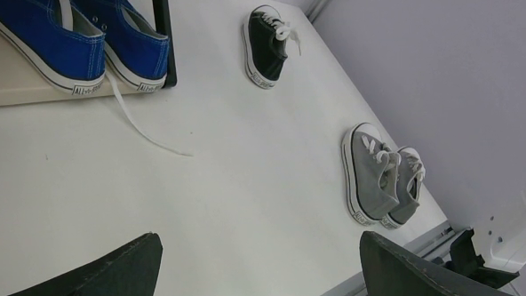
Is the blue canvas sneakers near (x=65, y=36) left or right of the robot hand?
left

